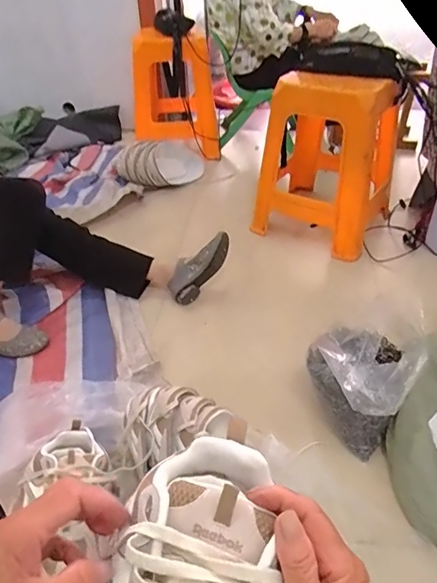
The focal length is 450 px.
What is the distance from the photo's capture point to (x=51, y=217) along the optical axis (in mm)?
1195

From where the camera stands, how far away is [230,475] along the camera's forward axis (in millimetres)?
350

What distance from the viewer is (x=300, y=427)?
0.947 metres

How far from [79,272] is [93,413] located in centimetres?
48.8

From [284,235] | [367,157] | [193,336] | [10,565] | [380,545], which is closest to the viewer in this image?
[10,565]

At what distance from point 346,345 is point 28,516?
2.220 ft

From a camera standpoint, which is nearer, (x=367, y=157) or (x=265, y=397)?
(x=265, y=397)

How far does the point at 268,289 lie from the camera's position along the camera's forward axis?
1.328m

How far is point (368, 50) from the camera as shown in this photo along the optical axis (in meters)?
1.283

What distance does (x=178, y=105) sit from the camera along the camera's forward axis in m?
2.301

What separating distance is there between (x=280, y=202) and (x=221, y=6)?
0.885 metres

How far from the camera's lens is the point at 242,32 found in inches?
70.80

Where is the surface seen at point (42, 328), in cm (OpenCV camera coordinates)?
(-47.4, 9.9, 121.4)

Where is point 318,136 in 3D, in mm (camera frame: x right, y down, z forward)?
(364, -564, 1648)

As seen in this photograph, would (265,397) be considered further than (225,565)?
Yes

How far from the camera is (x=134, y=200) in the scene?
173.8 cm

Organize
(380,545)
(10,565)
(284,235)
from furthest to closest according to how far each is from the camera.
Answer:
1. (284,235)
2. (380,545)
3. (10,565)

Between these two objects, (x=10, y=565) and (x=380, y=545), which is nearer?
(x=10, y=565)

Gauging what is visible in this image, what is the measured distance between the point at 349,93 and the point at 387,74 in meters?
0.164

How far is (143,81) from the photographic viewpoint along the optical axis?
6.331 feet

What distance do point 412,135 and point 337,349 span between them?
1.761 metres

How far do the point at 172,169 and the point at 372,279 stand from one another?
1.042m

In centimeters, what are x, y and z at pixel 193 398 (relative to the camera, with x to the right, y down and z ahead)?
(-4.6, 19.5, 82.6)
